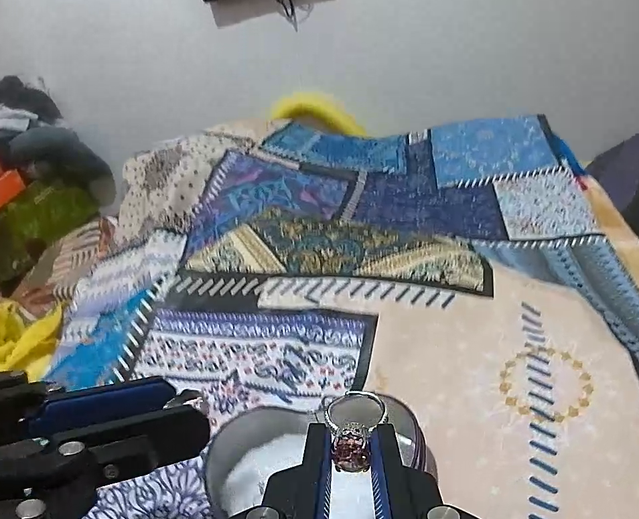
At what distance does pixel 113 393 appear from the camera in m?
0.132

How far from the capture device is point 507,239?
45.3 cm

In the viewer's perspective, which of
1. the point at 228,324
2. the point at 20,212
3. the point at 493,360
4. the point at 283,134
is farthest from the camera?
the point at 20,212

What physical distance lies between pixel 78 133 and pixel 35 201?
0.369m

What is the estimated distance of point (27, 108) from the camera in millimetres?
1355

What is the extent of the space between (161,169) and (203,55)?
3.011ft

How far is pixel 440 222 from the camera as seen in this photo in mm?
518

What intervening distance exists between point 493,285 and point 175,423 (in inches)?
8.95

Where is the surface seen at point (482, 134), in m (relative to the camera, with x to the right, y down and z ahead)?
(0.256, -0.211, 0.613)

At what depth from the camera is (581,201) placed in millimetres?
464

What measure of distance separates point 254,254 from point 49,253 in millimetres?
1104

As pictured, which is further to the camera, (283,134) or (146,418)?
(283,134)

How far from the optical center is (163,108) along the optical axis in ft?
4.729

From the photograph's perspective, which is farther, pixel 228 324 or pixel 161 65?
pixel 161 65

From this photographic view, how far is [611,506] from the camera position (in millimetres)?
120

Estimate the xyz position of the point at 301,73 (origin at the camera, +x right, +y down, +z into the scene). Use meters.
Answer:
(-0.067, -0.631, 1.301)

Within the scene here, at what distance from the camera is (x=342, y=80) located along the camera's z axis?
1289mm

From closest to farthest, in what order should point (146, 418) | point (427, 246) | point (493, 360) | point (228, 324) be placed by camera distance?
point (146, 418)
point (493, 360)
point (228, 324)
point (427, 246)

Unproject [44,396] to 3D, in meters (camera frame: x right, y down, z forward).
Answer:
(-0.101, 0.044, 0.120)

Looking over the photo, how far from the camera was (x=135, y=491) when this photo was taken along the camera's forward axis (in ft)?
0.625

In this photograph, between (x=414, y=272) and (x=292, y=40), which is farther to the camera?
(x=292, y=40)

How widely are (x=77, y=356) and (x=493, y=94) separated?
4.395 feet

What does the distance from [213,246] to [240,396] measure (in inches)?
5.76
